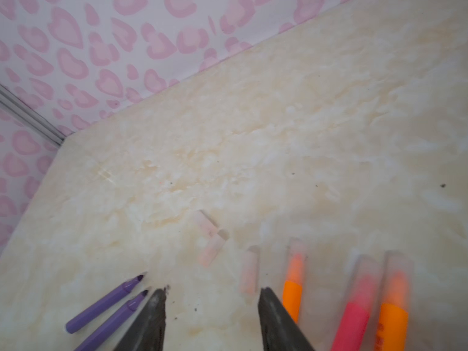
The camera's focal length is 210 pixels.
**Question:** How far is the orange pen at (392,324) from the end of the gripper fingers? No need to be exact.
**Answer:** About 14 cm.

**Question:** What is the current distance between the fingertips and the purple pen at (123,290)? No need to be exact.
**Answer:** I estimate 21 cm.

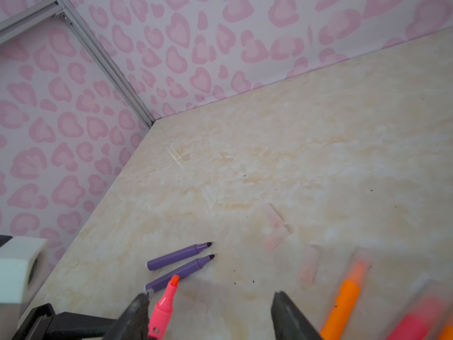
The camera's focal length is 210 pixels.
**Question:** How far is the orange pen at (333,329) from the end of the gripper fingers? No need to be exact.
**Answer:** About 16 cm.

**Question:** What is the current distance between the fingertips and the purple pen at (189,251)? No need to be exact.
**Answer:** I estimate 24 cm.

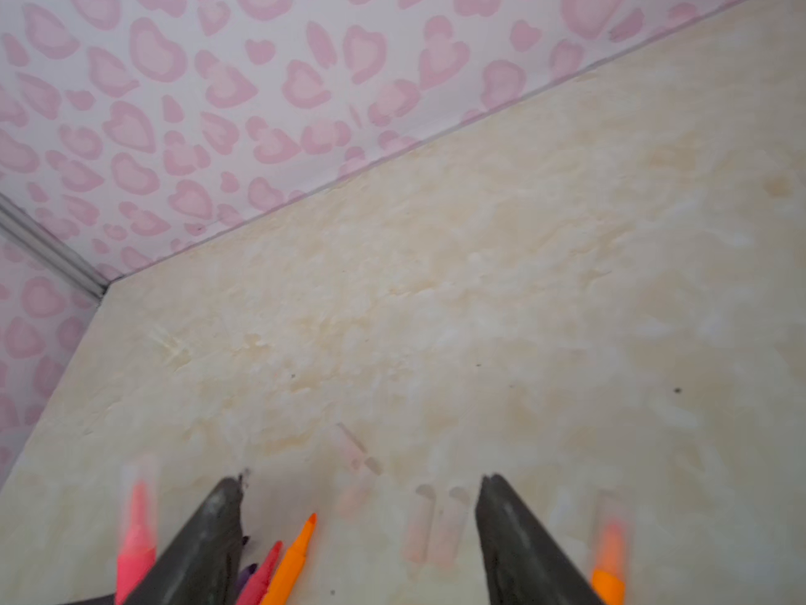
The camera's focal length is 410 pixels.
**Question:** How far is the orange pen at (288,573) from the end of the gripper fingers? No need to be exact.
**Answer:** About 25 cm.

